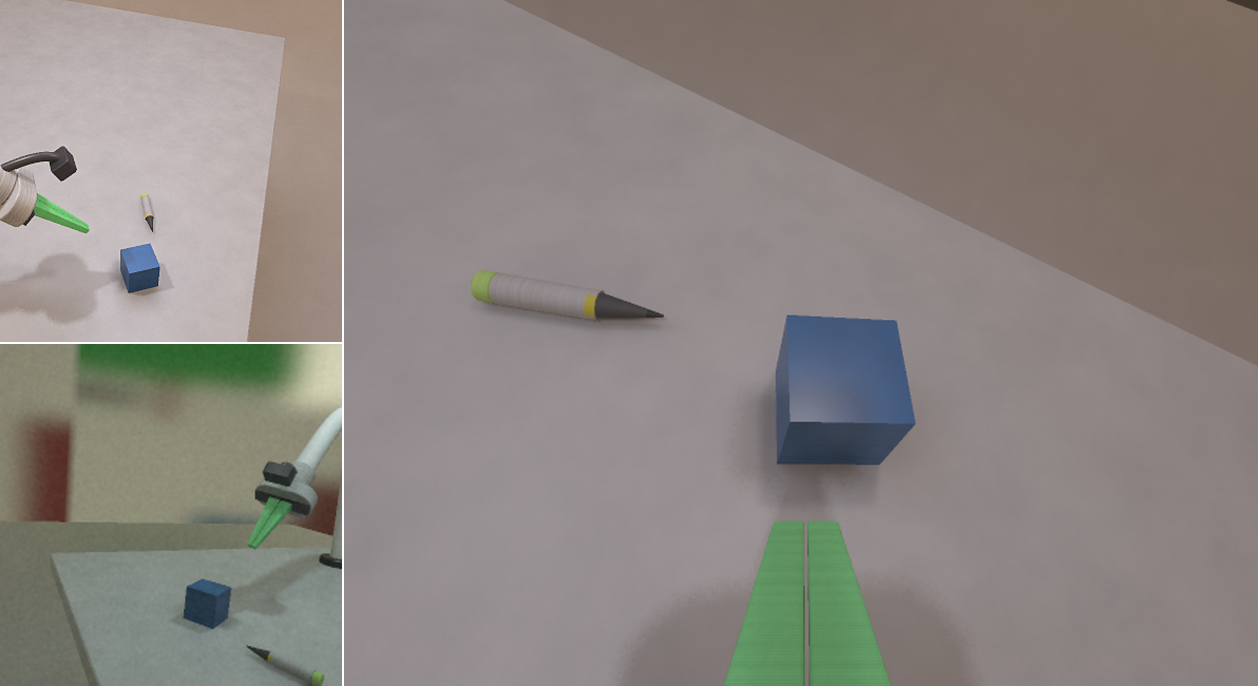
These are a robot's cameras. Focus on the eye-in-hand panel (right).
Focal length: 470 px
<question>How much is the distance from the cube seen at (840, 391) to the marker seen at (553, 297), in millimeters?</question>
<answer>156</answer>
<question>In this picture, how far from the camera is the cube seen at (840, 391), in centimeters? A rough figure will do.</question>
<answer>19</answer>
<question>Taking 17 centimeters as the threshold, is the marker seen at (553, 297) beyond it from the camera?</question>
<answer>yes</answer>
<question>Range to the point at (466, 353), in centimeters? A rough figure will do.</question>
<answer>23</answer>
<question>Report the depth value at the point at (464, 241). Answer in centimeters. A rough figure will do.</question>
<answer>27</answer>
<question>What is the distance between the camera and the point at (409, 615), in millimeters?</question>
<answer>173</answer>
